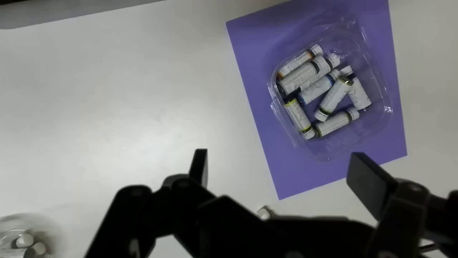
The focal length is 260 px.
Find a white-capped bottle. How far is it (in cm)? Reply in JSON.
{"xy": [341, 119], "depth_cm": 44.3}
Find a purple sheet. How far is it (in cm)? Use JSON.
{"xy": [258, 29], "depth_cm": 41.2}
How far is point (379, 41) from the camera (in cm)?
43.8
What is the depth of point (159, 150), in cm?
44.7
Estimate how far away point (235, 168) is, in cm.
47.2
